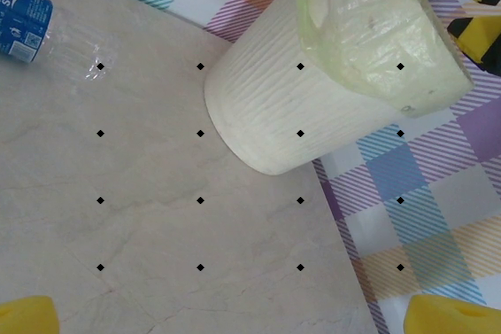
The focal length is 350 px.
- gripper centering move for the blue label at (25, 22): 7.1 inches left, 2.6 inches up
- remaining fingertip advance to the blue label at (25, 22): 10.6 inches
